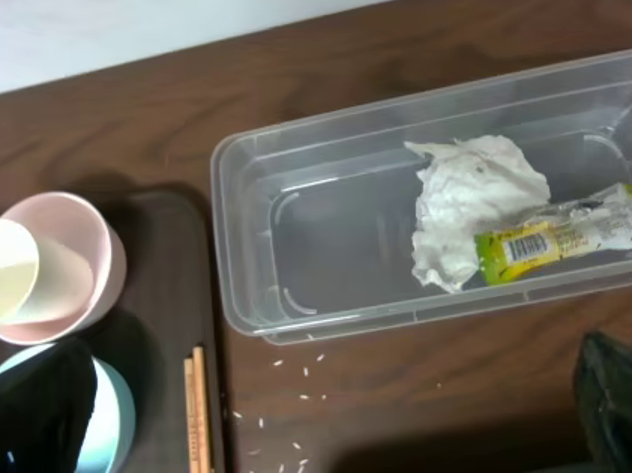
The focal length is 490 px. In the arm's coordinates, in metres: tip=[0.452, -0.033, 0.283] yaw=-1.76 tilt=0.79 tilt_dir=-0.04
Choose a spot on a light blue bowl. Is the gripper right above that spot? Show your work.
Light blue bowl: at (110, 433)
Spot straight below the gripper: (384, 377)
Error right in the picture ~ -0.211 m
Error up in the picture ~ -0.042 m
Picture right, in the arm's axes = (cos(yaw), sin(yaw)) = (cos(-1.76), sin(-1.76)) = (-0.188, -0.982)
Picture up, in the arm's axes = (-sin(yaw), cos(yaw)) = (0.982, -0.188)
Move = error right * picture right + error up * picture up = -0.211 * (-0.188, -0.982) + (-0.042) * (0.982, -0.188) = (-0.002, 0.215) m
Target = tip + move = (0.452, -0.033) + (-0.002, 0.215) = (0.450, 0.182) m
Length of the move = sqrt((-0.002)**2 + 0.215**2) = 0.215 m
Lined up (within 0.02 m)? 0.215 >= 0.02, so no
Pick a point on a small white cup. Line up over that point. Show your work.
Small white cup: at (14, 278)
Spot straight below the gripper: (384, 377)
Error right in the picture ~ -0.253 m
Error up in the picture ~ 0.063 m
Picture right, in the arm's axes = (cos(yaw), sin(yaw)) = (cos(-1.76), sin(-1.76)) = (-0.188, -0.982)
Picture up, in the arm's axes = (-sin(yaw), cos(yaw)) = (0.982, -0.188)
Move = error right * picture right + error up * picture up = -0.253 * (-0.188, -0.982) + 0.063 * (0.982, -0.188) = (0.109, 0.237) m
Target = tip + move = (0.452, -0.033) + (0.109, 0.237) = (0.561, 0.204) m
Length of the move = sqrt(0.109**2 + 0.237**2) = 0.261 m
Already lined up (within 0.02 m)? 0.261 >= 0.02, so no
